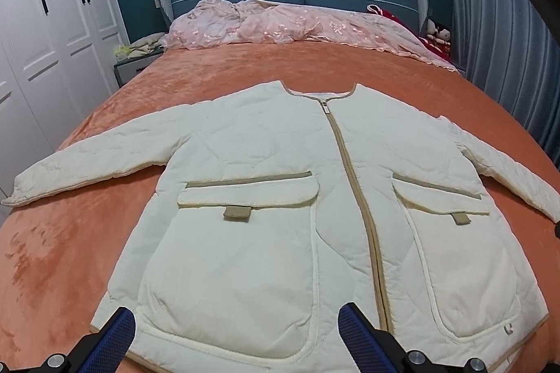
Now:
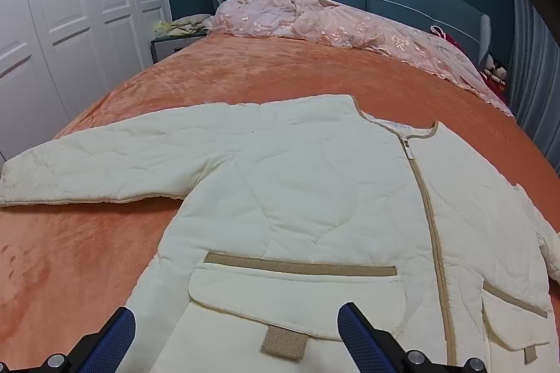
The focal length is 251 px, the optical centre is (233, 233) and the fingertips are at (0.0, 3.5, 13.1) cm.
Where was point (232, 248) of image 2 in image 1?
[201, 178]
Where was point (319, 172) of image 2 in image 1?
[254, 132]
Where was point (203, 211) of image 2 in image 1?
[181, 164]
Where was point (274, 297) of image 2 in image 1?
[229, 194]
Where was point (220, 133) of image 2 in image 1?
[185, 122]
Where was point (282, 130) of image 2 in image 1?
[228, 113]
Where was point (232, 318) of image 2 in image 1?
[204, 208]
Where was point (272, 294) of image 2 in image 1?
[227, 193]
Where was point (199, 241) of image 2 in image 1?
[180, 179]
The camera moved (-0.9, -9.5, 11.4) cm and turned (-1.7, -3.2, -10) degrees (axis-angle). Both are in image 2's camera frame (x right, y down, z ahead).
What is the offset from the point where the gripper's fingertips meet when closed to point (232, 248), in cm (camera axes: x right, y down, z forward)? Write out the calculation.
Match in image 1: (201, 178)
Lens distortion: small
With the camera's turn undone = (201, 178) rotated by (1.7, 3.2, 10) degrees = (226, 167)
Parallax in y = 167 - 248 = -81 px
Pixels from centre = 167 - 233 = -66 px
Depth = (focal length · move down - pixels from centre · move ahead) / parallax = (251 · (-9.5) - (-66) · 11.4) / (-81) = (-2384.5 - (-752.4)) / (-81) = -1632.1 / (-81) = 20.1 cm
Right of the camera = (x - centre x) · depth / focal length = (232 - 233) · 20.1 / 251 = -0.1 cm
Down from the camera = (y - centre y) · depth / focal length = (248 - 233) · 20.1 / 251 = 1.2 cm
From the fingertips = (right, down, depth) - fingertips = (-0.1, 1.2, 20.1) - (0.0, 3.5, 13.1) = (-0.1, -2.3, 7.0) cm
Between the fingers? no
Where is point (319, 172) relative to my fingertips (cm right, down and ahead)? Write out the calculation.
Match in image 1: (254, 132)
Lens distortion: too large to triangulate
Estimated depth ≈ 24.2 cm
Right of the camera ≈ 8.8 cm
Down from the camera ≈ -6.3 cm
From the fingertips = (right, down, depth) - fingertips = (8.8, -6.3, 24.2) - (0.0, 3.5, 13.1) = (8.8, -9.8, 11.1) cm
Between the fingers? no
